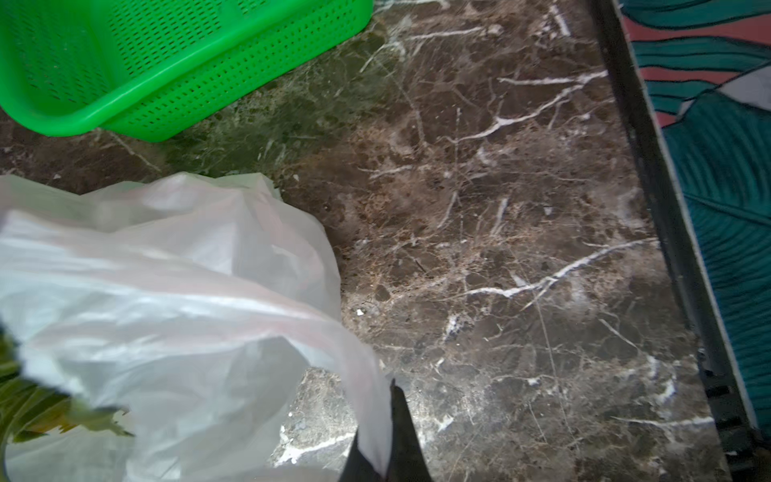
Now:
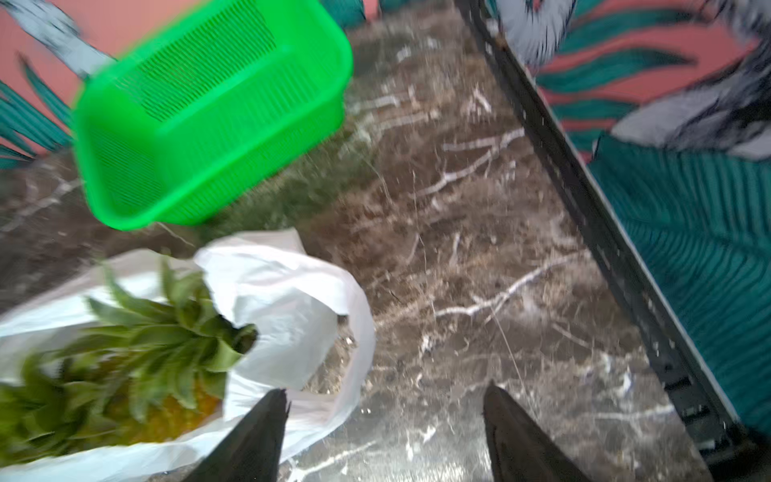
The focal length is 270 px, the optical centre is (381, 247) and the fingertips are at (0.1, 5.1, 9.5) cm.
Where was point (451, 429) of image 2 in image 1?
[471, 420]
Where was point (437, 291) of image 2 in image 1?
[472, 265]
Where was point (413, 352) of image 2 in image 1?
[435, 333]
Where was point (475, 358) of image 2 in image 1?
[507, 347]
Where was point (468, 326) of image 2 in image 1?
[504, 310]
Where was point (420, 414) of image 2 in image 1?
[437, 402]
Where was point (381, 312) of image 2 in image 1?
[401, 283]
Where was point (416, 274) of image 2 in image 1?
[448, 243]
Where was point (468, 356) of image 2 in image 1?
[499, 344]
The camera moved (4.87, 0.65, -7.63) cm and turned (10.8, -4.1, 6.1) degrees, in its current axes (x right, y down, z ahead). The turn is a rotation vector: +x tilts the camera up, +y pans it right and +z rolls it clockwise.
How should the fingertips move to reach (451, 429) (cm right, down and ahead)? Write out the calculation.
Match in image 1: (471, 420)
Lens distortion: small
Corrected for the turn = (471, 420) rotated by (-10.8, 4.1, -6.1) degrees = (534, 496)
Disparity in x = 534 - 451 = 83 px
Pixels from centre = 534 - 381 = 153 px
Depth = (focal length * move right - pixels from centre * move ahead) / disparity = (270 * 4.87 - 153 * (-7.63)) / 83 = (1314.9 - (-1167.39)) / 83 = 2482.29 / 83 = 29.9 cm
Right of the camera ~ 7.7 cm
Down from the camera ~ 18.7 cm
From the fingertips = (right, down, depth) - fingertips = (7.7, 18.7, 29.9) - (0.1, 5.1, 9.5) = (7.6, 13.6, 20.4) cm
Is that point where the fingertips would close? no
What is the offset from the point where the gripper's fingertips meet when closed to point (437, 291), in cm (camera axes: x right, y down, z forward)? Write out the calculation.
Match in image 1: (472, 265)
Lens distortion: small
Corrected for the turn = (472, 265) rotated by (-10.8, 4.1, -6.1) degrees = (501, 307)
Disparity in x = 501 - 437 = 64 px
Pixels from centre = 501 - 381 = 120 px
Depth = (focal length * move right - pixels from centre * move ahead) / disparity = (270 * 4.87 - 120 * (-7.63)) / 64 = (1314.9 - (-915.6)) / 64 = 2230.5 / 64 = 34.9 cm
Right of the camera ~ 7.2 cm
Down from the camera ~ 5.2 cm
From the fingertips = (right, down, depth) - fingertips = (7.2, 5.2, 34.9) - (0.1, 5.1, 9.5) = (7.1, 0.1, 25.4) cm
Is that point where the fingertips would close? no
